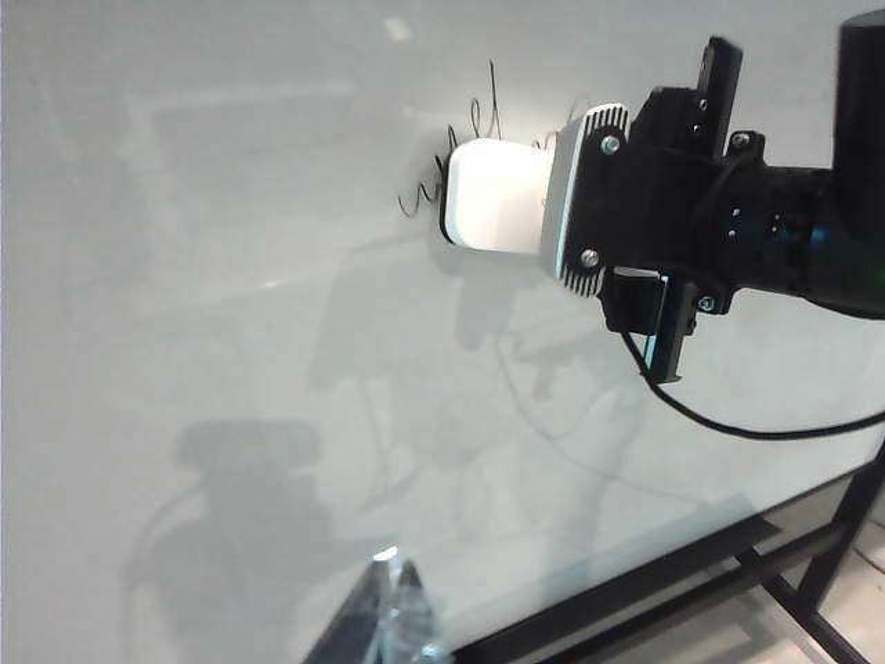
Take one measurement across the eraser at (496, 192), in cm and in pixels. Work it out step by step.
Physical size ≈ 6.6 cm
Edges: (489, 250), (503, 140)
Apparent size = √((503 − 489)² + (250 − 140)²) = 111 px
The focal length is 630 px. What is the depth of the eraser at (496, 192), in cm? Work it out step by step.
Distance from the camera = focal length × physical size / apparent size = 630 × 6.6 / 111 = 37.5 cm
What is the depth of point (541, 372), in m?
0.485
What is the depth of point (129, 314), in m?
0.332
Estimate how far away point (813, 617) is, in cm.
91.2
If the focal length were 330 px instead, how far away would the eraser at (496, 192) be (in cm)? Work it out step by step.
Distance from the camera = focal length × physical size / apparent size = 330 × 6.6 / 111 = 19.6 cm
